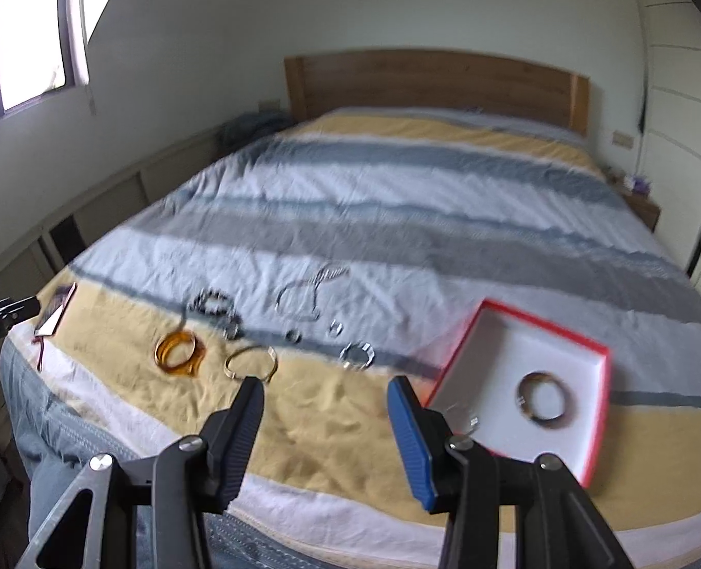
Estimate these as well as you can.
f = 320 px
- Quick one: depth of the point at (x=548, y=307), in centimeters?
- ~42.6 centimeters.
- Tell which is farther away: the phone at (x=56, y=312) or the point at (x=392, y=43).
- The point at (x=392, y=43).
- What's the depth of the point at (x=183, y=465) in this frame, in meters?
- ~0.058 meters.
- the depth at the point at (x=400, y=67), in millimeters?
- ~1486 millimeters.
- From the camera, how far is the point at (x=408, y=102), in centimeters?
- ~160.0 centimeters.
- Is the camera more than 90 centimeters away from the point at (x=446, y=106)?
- Yes.
